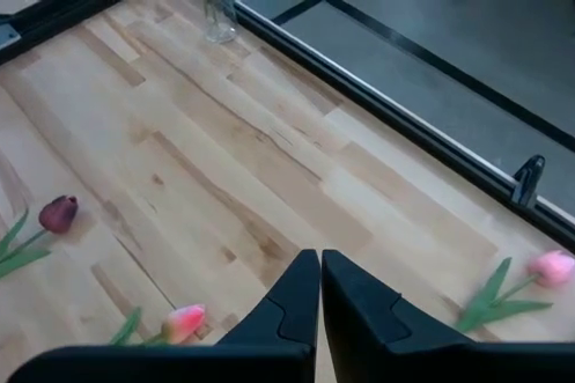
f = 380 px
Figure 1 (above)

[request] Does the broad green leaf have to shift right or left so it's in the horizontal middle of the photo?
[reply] left
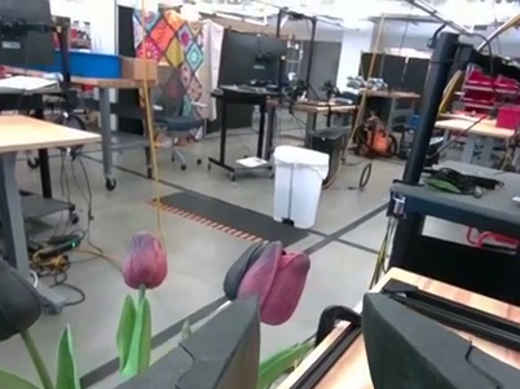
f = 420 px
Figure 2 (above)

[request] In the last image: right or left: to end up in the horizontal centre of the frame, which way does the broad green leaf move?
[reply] right
